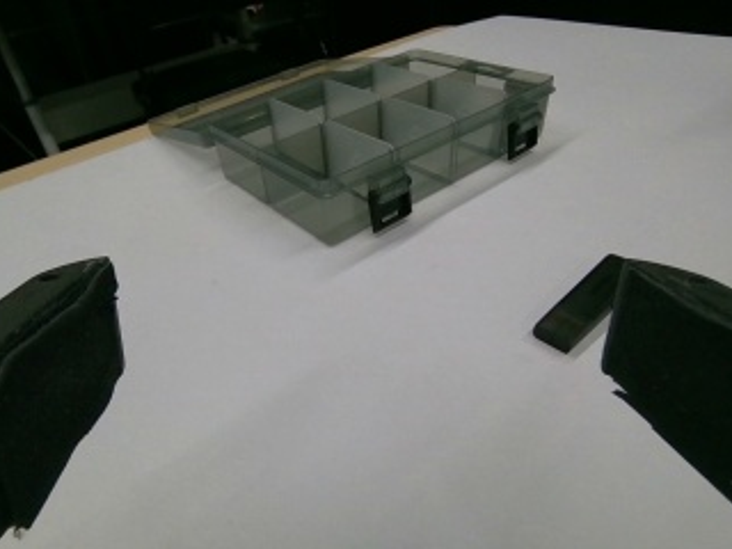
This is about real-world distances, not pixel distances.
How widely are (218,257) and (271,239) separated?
0.103 ft

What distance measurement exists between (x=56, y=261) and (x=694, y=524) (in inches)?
12.23

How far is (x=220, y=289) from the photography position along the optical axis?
24.6 centimetres

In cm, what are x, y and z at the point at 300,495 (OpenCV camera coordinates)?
(-2.1, 7.2, 16.1)

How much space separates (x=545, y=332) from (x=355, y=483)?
9.8 centimetres

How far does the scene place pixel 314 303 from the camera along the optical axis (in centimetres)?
23.4

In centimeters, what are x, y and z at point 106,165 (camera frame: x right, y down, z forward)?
(-20.5, -8.6, 37.5)

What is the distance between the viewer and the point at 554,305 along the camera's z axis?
226 millimetres

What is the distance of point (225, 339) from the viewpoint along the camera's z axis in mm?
218

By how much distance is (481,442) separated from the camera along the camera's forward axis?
174 millimetres

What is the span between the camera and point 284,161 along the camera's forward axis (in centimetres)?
27.3

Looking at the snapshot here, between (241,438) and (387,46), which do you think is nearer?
(241,438)

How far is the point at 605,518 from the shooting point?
15.3 centimetres

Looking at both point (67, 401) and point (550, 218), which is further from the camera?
point (550, 218)

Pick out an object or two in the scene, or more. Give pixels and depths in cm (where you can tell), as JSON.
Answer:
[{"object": "stick", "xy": [579, 303], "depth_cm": 21.6}, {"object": "box", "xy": [380, 138]}]

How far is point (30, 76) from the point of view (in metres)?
1.314

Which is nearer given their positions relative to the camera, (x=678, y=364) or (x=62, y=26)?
(x=678, y=364)

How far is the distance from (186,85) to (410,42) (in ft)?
2.827
